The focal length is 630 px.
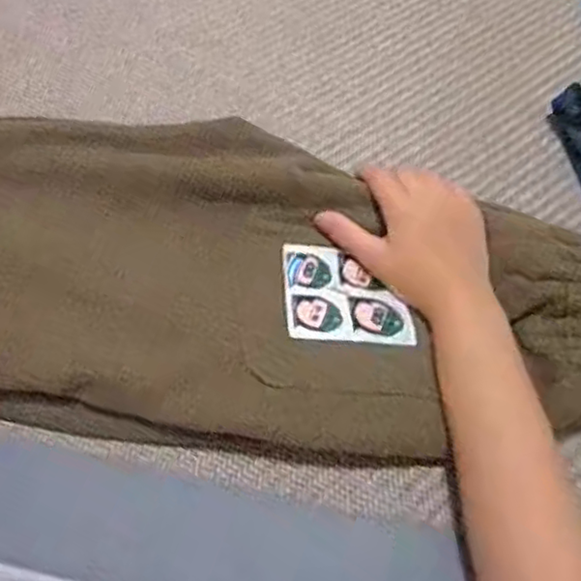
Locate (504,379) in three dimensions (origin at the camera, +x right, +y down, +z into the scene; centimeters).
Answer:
(10.8, 4.0, 36.7)

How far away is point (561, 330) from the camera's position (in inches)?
15.50

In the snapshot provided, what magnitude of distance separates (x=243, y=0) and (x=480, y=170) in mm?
254

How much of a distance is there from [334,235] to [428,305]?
7.3 centimetres

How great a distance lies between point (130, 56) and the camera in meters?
0.493

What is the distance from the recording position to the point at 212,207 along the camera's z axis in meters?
0.428

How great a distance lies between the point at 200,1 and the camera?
1.721 feet

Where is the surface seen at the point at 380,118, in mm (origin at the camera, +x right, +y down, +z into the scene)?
(71, -141, 503)

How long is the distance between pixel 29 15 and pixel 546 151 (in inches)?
17.73

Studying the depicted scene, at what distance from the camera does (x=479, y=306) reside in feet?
1.273

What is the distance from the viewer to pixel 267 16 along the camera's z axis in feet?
1.741

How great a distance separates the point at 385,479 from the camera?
0.405 m

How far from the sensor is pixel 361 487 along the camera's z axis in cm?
40.1

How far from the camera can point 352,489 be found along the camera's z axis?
1.313 ft

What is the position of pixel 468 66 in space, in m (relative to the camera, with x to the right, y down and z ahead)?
(0.150, -0.195, 0.535)

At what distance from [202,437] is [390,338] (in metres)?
0.125
